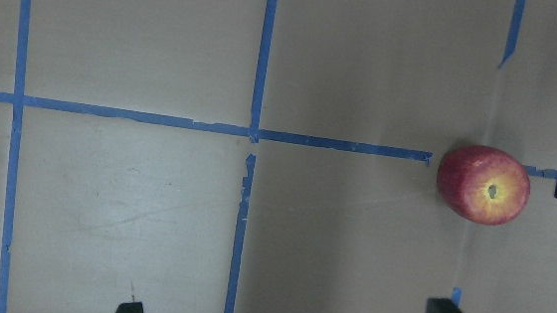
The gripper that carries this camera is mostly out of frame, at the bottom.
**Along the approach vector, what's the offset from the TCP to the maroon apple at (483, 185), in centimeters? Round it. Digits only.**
26

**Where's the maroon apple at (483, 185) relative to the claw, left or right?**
right

